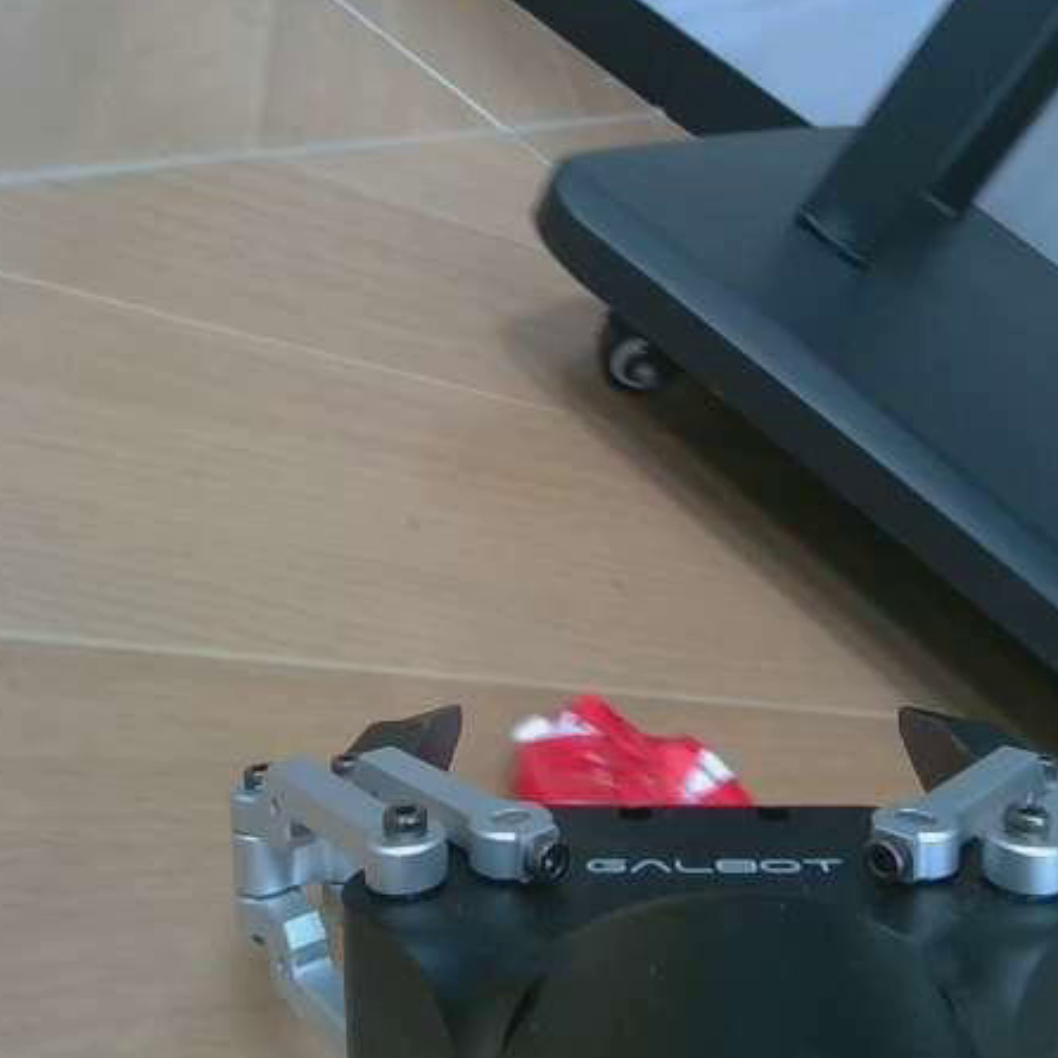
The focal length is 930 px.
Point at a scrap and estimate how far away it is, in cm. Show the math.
Location: (613, 757)
Edges: (515, 750), (710, 750)
Size in the image = 710 − 515 = 195 px
Physical size ≈ 5.2 cm
Distance = focal length × physical size / size in the image = 930 × 5.2 / 195 = 24.8 cm
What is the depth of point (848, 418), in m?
0.33
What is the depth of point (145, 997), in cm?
18.2
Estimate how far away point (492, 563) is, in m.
0.31
